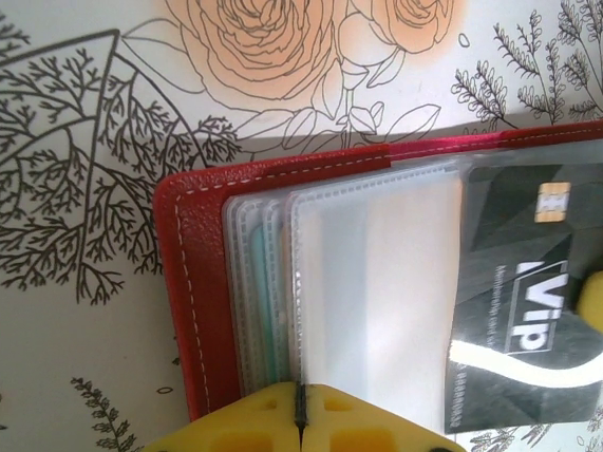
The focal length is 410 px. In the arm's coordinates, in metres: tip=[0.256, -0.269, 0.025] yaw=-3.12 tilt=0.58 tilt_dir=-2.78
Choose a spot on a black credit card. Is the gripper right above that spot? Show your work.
Black credit card: pixel (526, 317)
Going straight down, the gripper lands at: (273, 378)
Error right in the picture ≈ 0.075 m
Error up in the picture ≈ 0.006 m
Picture right, in the arm's axes = (cos(yaw), sin(yaw)) = (cos(-3.12), sin(-3.12)) = (-1.000, -0.022)
Picture up, in the arm's axes = (-sin(yaw), cos(yaw)) = (0.022, -1.000)
Move = error right · picture right + error up · picture up = 0.075 · (-1.000, -0.022) + 0.006 · (0.022, -1.000) = (-0.075, -0.008) m
Target = tip + move = (0.256, -0.269) + (-0.075, -0.008) = (0.181, -0.277) m
Distance to move = √((-0.075)² + (-0.008)²) = 0.075 m
Lined up (within 0.02 m)? 0.075 ≥ 0.02, so no
